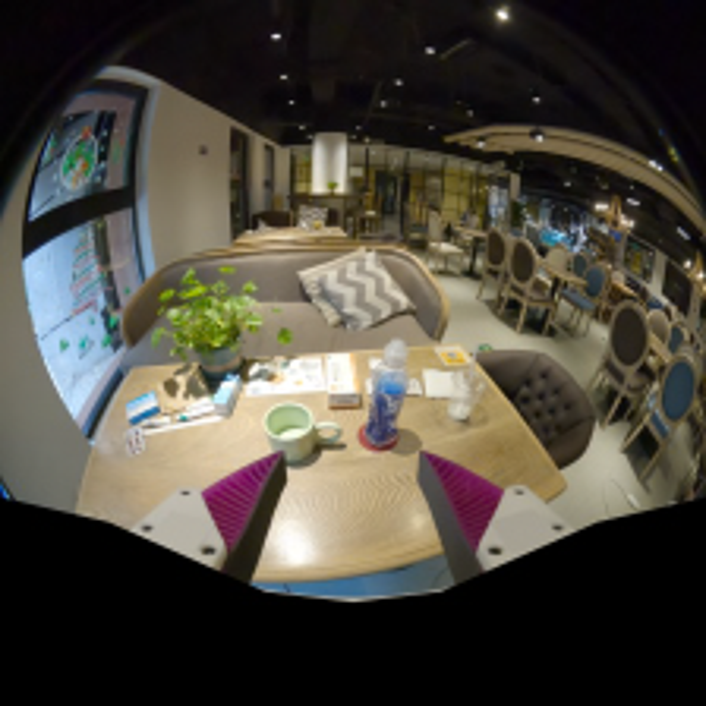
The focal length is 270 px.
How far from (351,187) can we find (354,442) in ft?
20.822

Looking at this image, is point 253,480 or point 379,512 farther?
point 379,512

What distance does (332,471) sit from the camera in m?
0.512

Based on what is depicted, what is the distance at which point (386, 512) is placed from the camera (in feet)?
1.440

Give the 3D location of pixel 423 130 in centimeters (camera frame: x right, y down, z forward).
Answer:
(152.4, -486.8, 442.0)

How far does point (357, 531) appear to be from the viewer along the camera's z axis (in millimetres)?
404

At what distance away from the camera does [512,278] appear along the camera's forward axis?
2.500 metres

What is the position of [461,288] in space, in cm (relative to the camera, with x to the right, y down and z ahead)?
(150.6, -88.9, 361.1)

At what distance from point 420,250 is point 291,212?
2.993 meters

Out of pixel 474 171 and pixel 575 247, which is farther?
pixel 474 171

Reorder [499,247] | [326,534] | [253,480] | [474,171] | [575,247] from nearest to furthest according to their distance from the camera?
[253,480], [326,534], [499,247], [575,247], [474,171]

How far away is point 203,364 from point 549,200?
25.795 feet

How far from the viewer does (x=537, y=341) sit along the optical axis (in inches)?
97.07

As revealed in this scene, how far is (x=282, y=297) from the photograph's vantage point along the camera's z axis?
65.07 inches

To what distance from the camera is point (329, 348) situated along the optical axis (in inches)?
49.66

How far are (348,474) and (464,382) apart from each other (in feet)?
1.119

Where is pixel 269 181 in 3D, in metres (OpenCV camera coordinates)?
(-1.827, -3.645, 4.866)

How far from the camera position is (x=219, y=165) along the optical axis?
7.910 feet

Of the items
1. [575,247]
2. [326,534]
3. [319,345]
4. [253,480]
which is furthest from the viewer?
[575,247]

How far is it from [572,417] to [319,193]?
4948 mm

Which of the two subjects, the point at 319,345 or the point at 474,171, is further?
the point at 474,171

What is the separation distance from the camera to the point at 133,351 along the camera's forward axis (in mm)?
1096

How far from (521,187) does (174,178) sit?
23.890ft
